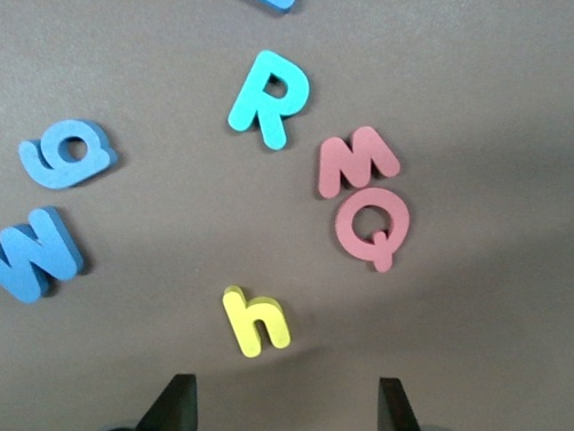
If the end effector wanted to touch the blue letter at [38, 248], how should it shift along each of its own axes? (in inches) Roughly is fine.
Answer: left 4; up 2; forward 1
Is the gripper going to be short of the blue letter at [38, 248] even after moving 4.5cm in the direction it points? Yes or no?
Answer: no
